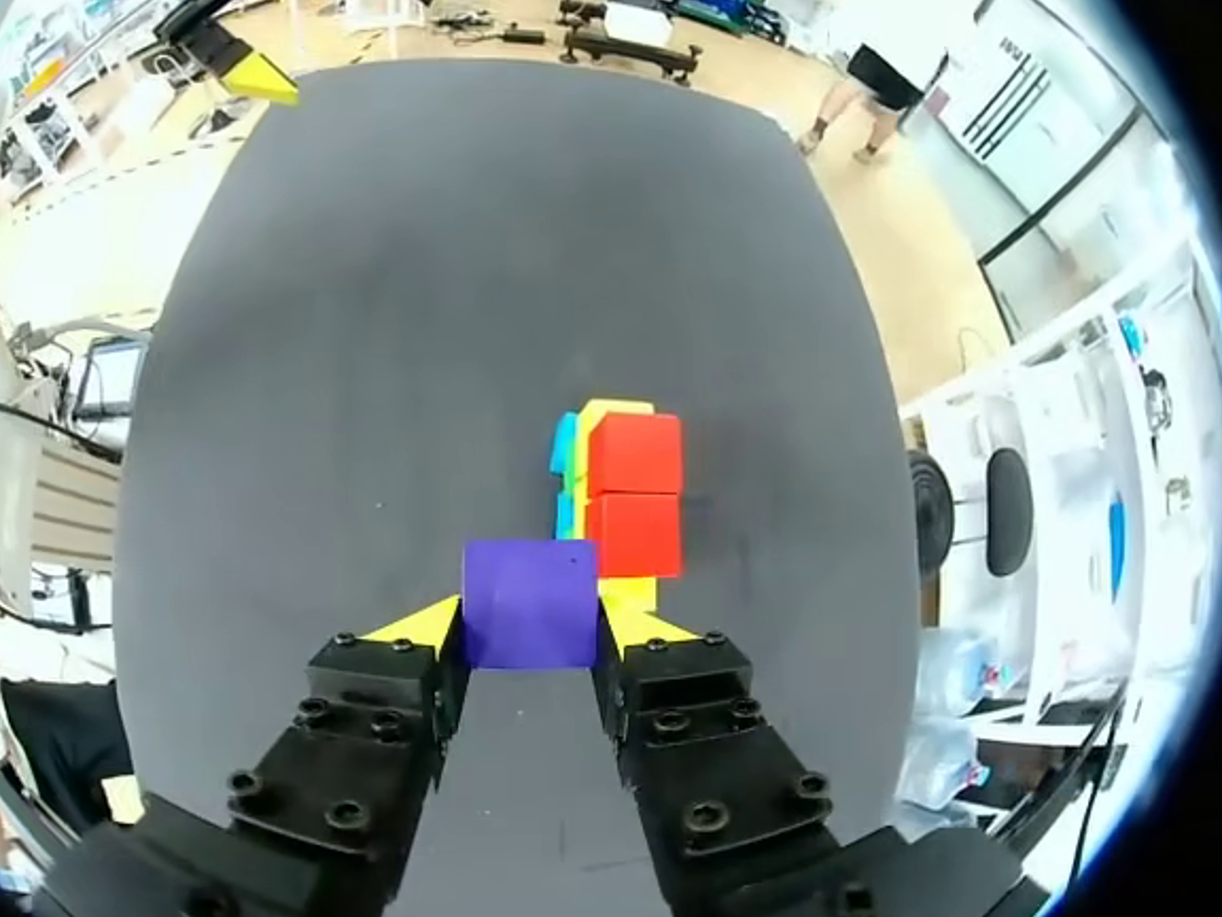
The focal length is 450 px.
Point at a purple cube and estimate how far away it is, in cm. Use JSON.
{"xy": [527, 603], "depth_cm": 8.8}
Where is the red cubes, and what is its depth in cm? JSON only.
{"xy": [635, 499], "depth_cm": 15.6}
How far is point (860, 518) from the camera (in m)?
0.297
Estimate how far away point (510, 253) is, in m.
0.319
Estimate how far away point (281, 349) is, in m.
0.274
